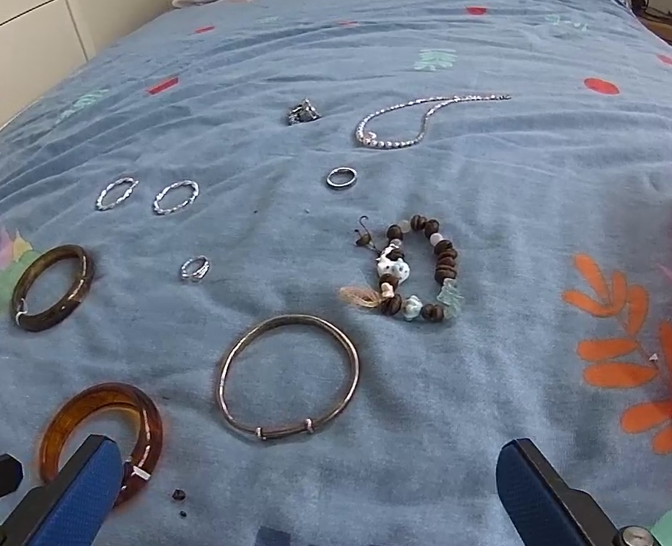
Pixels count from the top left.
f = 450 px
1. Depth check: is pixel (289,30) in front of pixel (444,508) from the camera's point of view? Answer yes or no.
no
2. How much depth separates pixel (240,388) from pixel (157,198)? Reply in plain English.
I'd say 130 millimeters.
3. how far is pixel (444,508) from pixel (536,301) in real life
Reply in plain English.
The distance is about 116 millimeters.
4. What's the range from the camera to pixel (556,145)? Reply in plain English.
Maybe 327 millimeters.
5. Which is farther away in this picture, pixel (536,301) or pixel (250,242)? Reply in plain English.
Pixel (250,242) is more distant.
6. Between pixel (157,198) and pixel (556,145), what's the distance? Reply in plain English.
That's roughly 325 millimeters.
